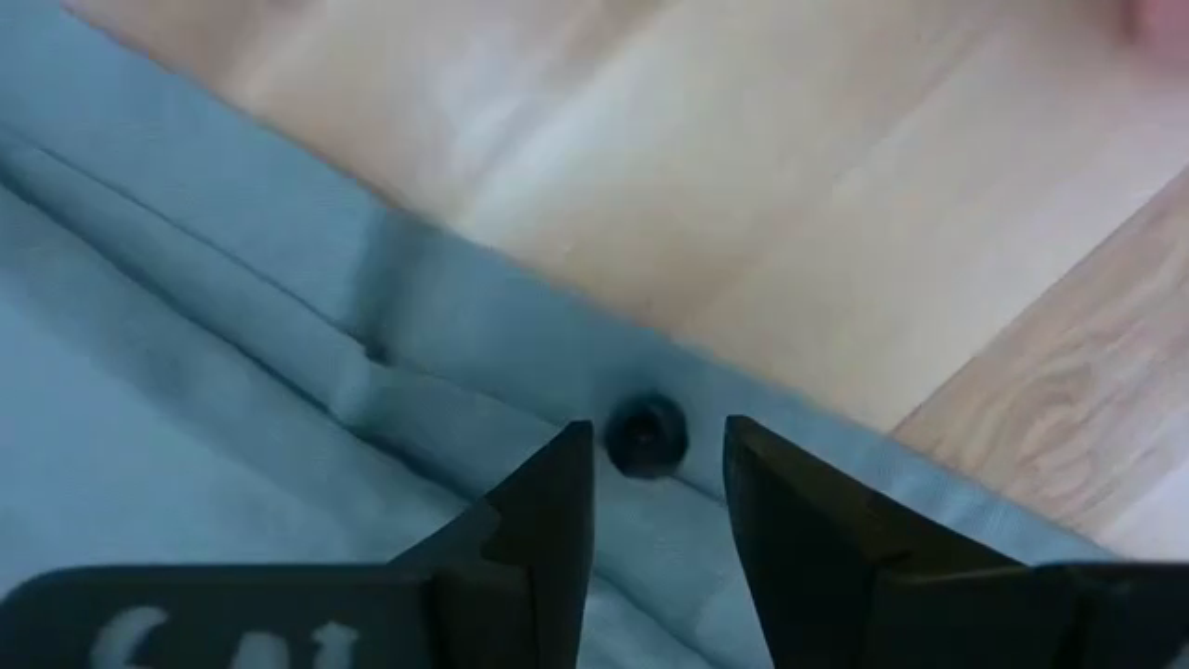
In the real world, how wide is the small dark berry?
1.6 cm
What's the range from the camera to the small dark berry?
11.4 cm
